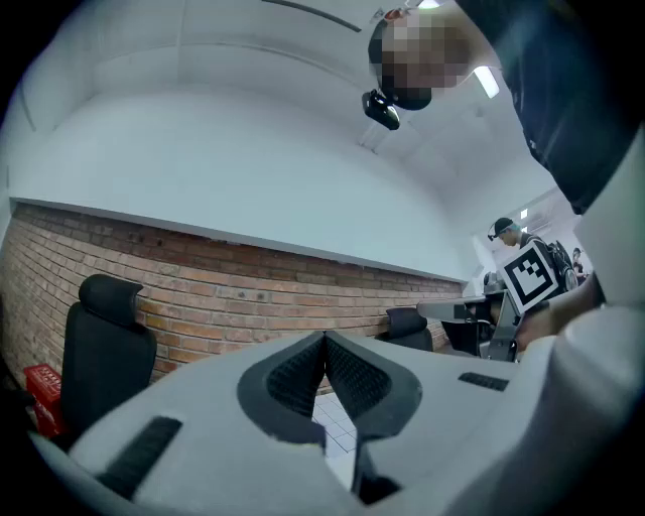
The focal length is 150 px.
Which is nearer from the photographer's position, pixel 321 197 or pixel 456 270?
pixel 321 197

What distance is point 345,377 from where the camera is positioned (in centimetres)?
7.9

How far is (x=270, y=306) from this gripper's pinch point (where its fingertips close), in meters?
0.634

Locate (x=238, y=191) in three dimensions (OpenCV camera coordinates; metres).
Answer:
(-0.398, -0.308, 0.644)

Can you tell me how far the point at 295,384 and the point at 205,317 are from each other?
682 mm

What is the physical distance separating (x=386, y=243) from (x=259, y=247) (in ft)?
2.608

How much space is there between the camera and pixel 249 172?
70.9 cm

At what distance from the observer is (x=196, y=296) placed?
53.5cm

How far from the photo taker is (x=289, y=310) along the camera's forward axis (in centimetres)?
69.6

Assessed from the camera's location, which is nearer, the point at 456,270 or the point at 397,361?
the point at 397,361

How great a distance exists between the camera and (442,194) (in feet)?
7.290

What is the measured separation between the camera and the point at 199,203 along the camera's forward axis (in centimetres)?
54.1

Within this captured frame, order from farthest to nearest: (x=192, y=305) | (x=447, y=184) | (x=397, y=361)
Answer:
(x=447, y=184) → (x=192, y=305) → (x=397, y=361)

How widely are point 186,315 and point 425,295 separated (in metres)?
1.703

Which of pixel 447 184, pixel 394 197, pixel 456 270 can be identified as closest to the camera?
pixel 394 197

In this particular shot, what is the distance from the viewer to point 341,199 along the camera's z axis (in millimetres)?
943

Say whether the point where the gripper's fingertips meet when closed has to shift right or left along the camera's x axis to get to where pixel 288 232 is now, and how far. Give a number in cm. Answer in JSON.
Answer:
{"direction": "left", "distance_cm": 15.8}

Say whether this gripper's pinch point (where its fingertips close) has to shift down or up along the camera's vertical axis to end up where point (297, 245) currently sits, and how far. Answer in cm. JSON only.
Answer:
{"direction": "up", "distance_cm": 10.2}

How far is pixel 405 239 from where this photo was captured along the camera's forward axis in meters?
1.110

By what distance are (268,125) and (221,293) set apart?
4.095ft

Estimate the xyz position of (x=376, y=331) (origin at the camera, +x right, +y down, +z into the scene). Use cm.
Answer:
(34.4, 47.1, 86.0)

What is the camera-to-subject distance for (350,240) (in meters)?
0.837

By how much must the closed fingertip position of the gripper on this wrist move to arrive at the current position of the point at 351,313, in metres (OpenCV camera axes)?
(0.164, 0.281, 0.721)

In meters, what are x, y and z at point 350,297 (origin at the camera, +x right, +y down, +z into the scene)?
(0.171, 0.248, 0.869)

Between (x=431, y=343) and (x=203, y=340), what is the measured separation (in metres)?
1.306

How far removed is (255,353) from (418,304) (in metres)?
0.217

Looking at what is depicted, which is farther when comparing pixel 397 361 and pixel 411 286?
pixel 411 286
